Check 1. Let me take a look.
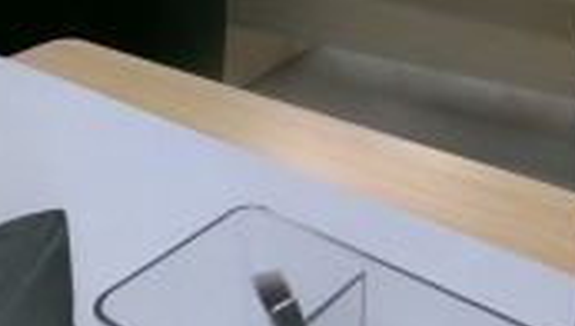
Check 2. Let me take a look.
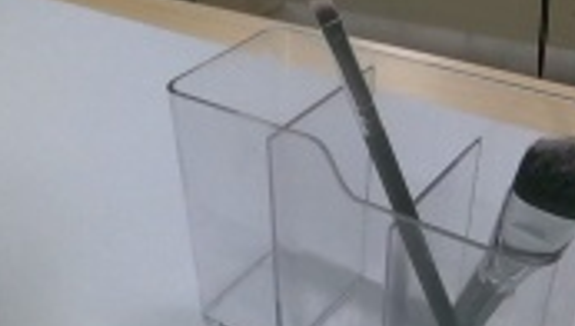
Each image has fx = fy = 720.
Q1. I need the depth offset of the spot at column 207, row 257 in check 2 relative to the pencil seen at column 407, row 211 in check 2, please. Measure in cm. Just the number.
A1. 6

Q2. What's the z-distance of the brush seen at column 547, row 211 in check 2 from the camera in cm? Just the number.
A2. 16

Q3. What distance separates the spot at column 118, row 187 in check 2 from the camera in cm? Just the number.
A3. 36

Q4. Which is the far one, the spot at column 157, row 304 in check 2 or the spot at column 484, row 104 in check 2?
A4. spot at column 157, row 304 in check 2

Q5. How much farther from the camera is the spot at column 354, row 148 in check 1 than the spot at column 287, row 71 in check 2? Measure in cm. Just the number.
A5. 22

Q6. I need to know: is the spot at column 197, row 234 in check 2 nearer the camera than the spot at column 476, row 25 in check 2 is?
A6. Yes.

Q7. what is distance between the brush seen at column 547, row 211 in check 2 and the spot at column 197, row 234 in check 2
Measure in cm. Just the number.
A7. 13

